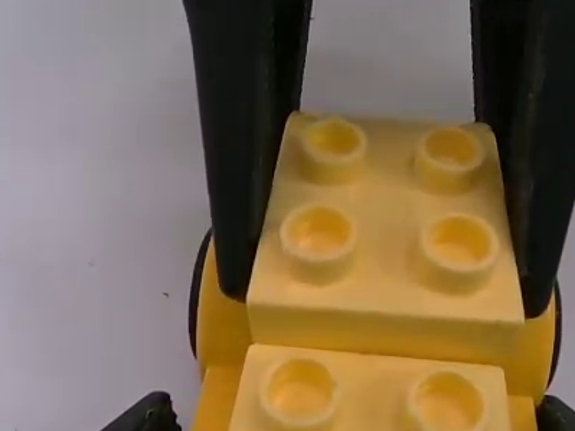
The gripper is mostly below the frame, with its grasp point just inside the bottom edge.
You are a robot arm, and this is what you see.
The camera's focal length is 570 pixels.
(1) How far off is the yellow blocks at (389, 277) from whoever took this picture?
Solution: About 2.8 inches from the camera.
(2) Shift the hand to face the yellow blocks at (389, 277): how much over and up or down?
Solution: About 0.2 inches to the right and 1.4 inches up.
